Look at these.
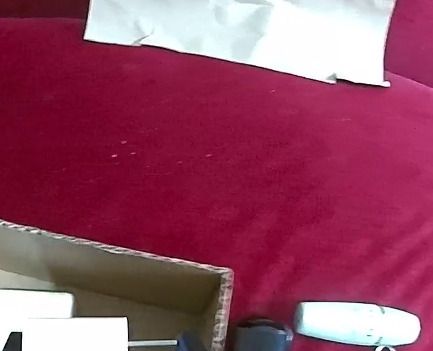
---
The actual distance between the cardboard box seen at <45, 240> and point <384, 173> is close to 0.270 m.
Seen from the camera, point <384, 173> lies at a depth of 0.327 m.
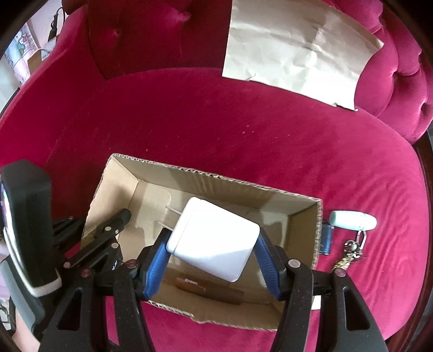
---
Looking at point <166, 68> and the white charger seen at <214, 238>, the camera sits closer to the white charger seen at <214, 238>.
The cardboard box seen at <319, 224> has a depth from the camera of 0.113 m.
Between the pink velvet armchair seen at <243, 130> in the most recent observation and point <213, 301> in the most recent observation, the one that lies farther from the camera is the pink velvet armchair seen at <243, 130> in the most recent observation.
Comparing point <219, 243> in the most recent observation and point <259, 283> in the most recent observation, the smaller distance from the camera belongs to point <219, 243> in the most recent observation.
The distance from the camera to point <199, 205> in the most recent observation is 0.104 m.
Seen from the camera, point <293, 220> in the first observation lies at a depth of 0.284 m.
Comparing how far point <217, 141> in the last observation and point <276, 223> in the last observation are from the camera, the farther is point <217, 141> in the last observation.
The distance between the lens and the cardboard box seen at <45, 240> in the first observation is 0.179 m.
